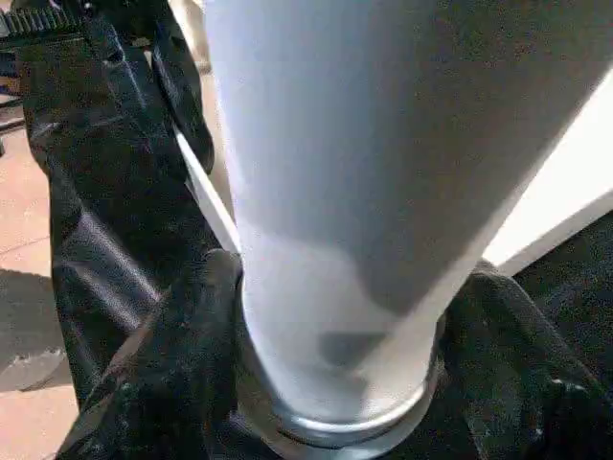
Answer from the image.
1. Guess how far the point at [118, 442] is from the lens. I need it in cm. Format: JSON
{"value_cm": 5.2}
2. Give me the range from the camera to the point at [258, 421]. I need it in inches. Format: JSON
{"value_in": 3.5}
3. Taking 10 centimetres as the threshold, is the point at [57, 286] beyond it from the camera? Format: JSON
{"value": true}
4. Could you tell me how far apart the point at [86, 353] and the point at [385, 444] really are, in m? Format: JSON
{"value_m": 0.121}
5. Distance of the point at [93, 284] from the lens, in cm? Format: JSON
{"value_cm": 16.6}
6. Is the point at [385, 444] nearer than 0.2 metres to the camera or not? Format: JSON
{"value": true}
